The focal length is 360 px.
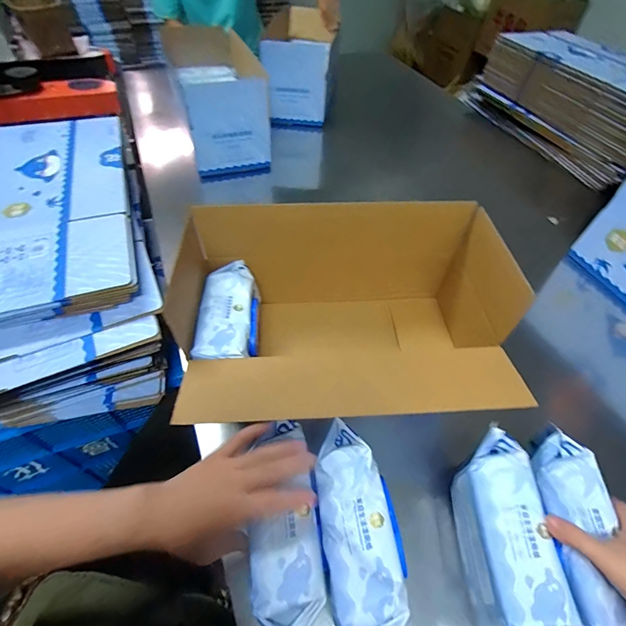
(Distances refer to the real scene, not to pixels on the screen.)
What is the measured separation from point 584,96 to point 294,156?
35.90 inches

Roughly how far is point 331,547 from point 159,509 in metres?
0.17

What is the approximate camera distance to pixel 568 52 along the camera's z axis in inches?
45.81

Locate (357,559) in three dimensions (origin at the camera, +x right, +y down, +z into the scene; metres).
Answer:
(0.041, 0.231, 0.336)

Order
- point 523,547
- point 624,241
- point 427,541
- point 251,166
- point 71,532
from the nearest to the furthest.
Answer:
point 71,532 < point 523,547 < point 427,541 < point 624,241 < point 251,166

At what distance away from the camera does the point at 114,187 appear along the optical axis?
0.73m

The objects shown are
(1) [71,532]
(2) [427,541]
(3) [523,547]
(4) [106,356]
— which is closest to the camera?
(1) [71,532]

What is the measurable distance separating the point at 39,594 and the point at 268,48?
126.9 centimetres

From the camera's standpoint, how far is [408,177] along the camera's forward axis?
1.52m

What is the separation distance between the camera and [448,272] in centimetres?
62.3

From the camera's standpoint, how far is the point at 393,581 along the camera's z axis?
1.066ft

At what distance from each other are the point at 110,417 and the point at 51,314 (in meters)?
0.44

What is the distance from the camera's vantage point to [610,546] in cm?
32.7

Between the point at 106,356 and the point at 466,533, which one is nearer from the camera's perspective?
the point at 466,533

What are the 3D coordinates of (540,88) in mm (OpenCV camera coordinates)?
(759, -750, 1196)

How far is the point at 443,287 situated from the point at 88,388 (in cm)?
71.5

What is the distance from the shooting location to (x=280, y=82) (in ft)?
3.59

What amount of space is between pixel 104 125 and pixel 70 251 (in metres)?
0.48

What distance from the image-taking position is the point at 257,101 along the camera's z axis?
0.87 metres

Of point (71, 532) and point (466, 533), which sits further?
point (466, 533)

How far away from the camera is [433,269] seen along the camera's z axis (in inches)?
25.04

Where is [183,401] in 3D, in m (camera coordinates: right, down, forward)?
(-0.144, 0.099, 0.400)

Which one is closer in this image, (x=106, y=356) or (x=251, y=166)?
(x=106, y=356)
